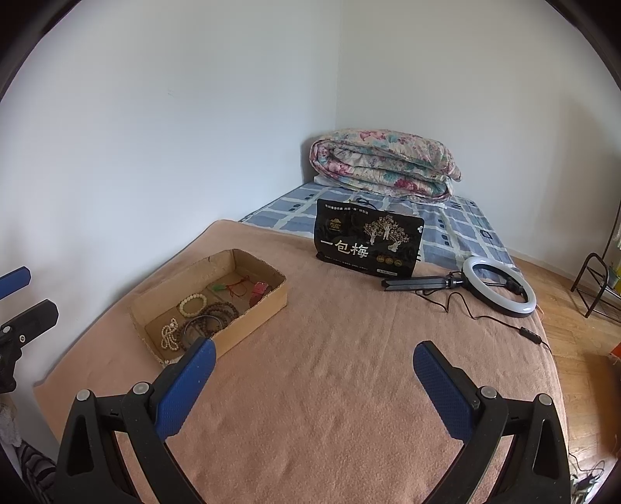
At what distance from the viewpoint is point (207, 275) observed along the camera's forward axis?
1.525 ft

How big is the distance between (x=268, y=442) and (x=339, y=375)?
0.474 feet

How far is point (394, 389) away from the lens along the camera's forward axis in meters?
0.30

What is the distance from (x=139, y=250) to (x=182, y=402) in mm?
544

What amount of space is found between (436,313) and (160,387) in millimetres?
487

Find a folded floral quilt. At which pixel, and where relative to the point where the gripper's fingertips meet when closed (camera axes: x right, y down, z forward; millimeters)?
[384, 163], offset (346, -544, 898)

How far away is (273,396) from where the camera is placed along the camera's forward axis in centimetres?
29.5

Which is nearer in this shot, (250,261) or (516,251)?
(250,261)

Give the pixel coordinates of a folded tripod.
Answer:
(499, 287)

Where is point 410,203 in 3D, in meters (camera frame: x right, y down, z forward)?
(0.471, -0.314, 1.046)

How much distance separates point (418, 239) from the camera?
1.498 feet

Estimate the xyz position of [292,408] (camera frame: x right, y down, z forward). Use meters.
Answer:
(-0.026, 0.187, 0.281)

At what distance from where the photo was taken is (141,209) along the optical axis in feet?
1.45

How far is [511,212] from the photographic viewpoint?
121.7 cm

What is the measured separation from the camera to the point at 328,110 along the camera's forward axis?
49.71 inches

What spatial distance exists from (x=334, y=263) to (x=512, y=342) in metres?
0.46

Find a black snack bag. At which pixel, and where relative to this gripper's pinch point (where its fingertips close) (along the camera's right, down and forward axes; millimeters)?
(367, 246), offset (118, -85, 379)

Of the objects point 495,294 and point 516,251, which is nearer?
point 495,294

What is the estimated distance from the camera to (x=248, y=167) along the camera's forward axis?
78.1 cm

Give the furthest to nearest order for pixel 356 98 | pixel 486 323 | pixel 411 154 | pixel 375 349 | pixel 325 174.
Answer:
pixel 356 98 > pixel 325 174 > pixel 411 154 > pixel 486 323 > pixel 375 349
